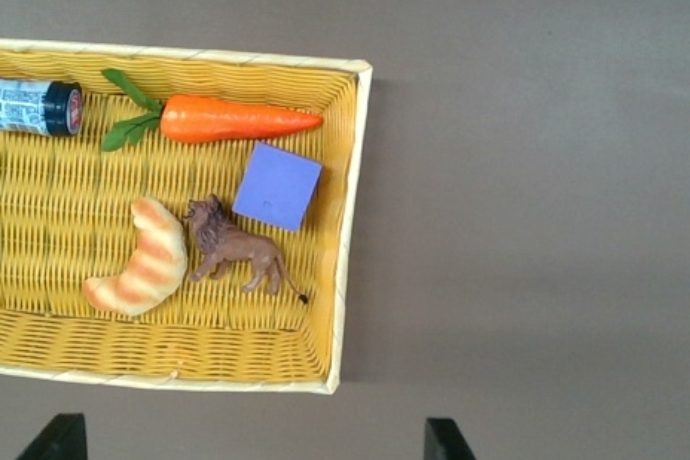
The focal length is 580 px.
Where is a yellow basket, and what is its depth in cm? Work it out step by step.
Position in the image: (14, 215)
Edges: (115, 384), (134, 47)
Span in the image = sqrt((134 - 115)**2 + (384 - 47)**2) = 338 px
True span ~ 29.0 cm
Distance = focal length * true span / span in the image = 580 * 29.0 / 338 = 49.8 cm
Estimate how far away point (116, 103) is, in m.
0.534
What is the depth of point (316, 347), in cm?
53.6
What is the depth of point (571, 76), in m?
0.538
